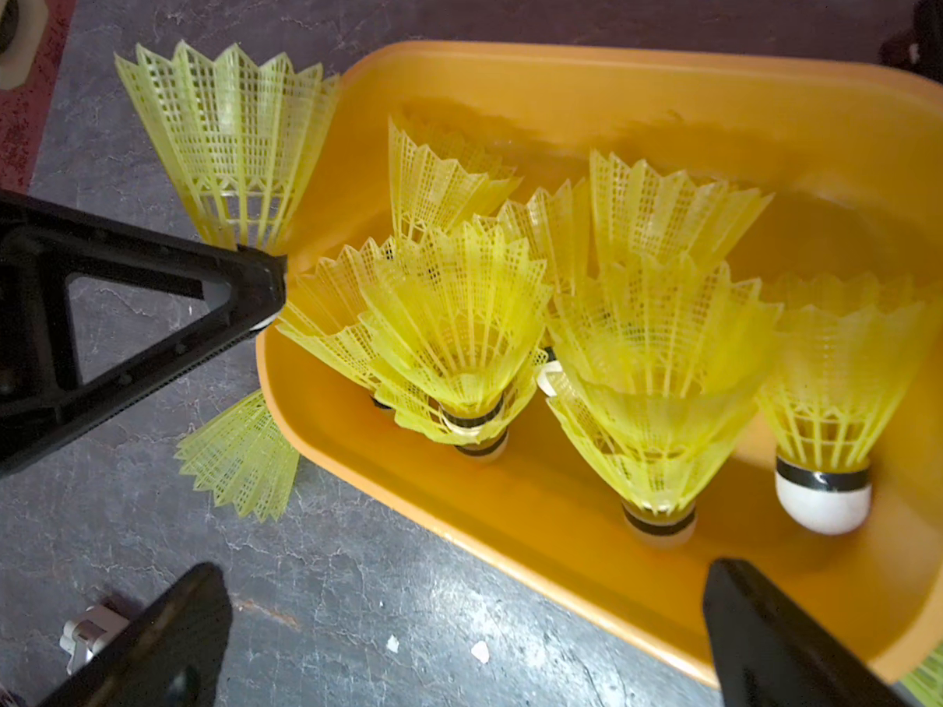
To avoid a collision with the orange storage box at column 902, row 181, should the gripper sidestep left or right?
left
Would the stray shuttlecock at column 237, row 454 have to shift to the right or to the left to be centred horizontally in the shot?
right
If the orange storage box at column 902, row 181 were pushed to the stray shuttlecock at column 237, row 454, would it move closer to the viewer or farther from the viewer?
farther
